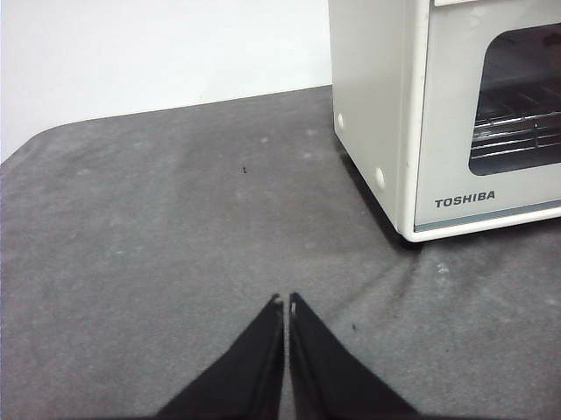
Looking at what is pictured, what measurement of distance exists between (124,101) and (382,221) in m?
0.53

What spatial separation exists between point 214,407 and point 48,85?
2.409 feet

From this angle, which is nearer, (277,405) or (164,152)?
(277,405)

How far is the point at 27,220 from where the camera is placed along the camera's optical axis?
1.403 ft

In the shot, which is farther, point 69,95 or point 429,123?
point 69,95

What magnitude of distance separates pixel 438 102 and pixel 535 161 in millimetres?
89

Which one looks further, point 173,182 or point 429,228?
point 173,182

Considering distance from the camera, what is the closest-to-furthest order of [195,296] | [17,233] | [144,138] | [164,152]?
[195,296] → [17,233] → [164,152] → [144,138]

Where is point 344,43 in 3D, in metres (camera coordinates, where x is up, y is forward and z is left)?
(0.142, 0.339, -0.049)

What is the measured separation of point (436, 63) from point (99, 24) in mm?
578

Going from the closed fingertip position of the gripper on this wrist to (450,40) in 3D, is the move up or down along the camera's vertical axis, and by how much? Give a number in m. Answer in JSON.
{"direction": "up", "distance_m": 0.115}

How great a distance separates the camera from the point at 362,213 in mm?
363

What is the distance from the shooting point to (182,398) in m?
0.07

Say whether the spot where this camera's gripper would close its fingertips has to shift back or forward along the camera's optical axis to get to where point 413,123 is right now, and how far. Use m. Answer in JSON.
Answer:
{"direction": "forward", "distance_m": 0.100}

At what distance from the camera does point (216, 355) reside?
0.25 meters

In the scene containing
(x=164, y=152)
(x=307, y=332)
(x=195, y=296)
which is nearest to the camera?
(x=307, y=332)

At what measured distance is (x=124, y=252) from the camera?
1.174ft

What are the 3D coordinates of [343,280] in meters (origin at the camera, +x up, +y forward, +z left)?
(-0.052, 0.295, -0.042)

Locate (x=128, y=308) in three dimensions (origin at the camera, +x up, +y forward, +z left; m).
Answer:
(-0.073, 0.298, 0.118)

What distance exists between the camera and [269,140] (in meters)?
0.53

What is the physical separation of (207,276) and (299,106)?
389 millimetres

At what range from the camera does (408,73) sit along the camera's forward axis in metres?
0.22

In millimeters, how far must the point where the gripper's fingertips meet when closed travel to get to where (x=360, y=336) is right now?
139

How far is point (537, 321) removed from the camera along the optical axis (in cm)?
24.6

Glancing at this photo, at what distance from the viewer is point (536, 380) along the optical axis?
21.5 centimetres

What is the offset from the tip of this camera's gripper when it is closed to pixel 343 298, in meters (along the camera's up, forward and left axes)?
(-0.036, 0.148, -0.040)

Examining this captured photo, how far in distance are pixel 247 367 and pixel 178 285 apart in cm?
24.8
